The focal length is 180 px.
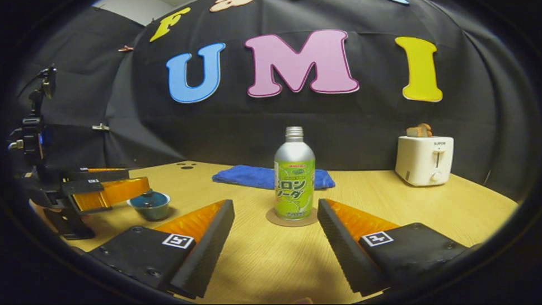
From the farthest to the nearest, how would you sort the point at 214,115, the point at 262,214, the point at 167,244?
the point at 214,115, the point at 262,214, the point at 167,244

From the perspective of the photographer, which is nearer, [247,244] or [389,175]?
[247,244]

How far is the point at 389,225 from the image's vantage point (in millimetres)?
92

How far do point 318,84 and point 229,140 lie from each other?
1.320ft

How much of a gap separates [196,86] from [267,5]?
473mm

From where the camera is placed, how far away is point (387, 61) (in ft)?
1.369

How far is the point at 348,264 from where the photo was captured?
0.076m

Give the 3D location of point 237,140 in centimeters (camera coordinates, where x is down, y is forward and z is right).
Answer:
(-5.1, 66.8, -12.7)

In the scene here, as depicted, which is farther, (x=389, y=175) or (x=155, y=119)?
(x=155, y=119)

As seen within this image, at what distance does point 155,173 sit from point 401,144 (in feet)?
2.981

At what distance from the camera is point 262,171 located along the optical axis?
23.37 inches

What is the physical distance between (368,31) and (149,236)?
0.720 m

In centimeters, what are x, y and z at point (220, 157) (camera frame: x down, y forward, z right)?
(2.7, 71.5, -20.6)

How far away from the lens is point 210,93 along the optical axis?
0.618 meters

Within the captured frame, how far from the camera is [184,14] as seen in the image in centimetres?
54.1

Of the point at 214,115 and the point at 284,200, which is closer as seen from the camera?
the point at 284,200

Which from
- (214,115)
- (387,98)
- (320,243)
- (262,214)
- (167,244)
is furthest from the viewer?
(214,115)

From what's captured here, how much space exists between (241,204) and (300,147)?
21.1 centimetres

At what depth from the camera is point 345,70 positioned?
47.5 cm

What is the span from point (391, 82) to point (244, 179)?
58.8 cm

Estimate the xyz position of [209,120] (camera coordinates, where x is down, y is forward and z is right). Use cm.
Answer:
(-14.1, 66.5, -24.4)

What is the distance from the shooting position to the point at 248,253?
212 mm

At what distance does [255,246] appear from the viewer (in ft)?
0.748
